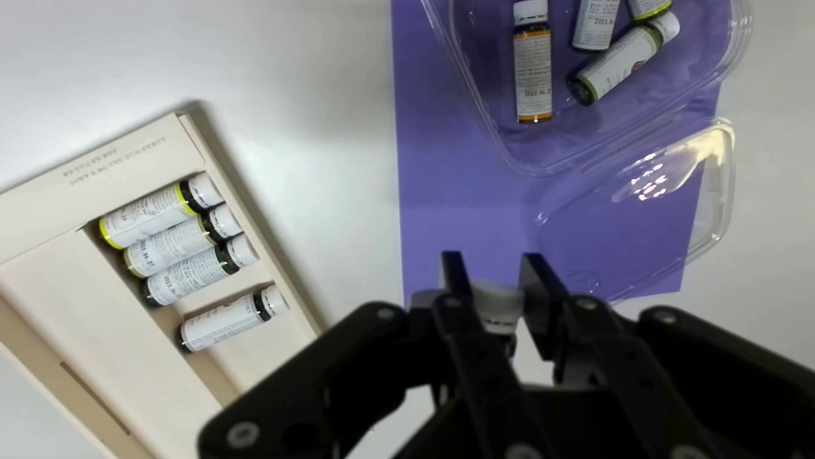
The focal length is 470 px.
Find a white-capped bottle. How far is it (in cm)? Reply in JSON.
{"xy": [202, 231], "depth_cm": 30.7}
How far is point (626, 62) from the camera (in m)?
0.32
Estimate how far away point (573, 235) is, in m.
0.39
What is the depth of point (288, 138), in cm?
32.0
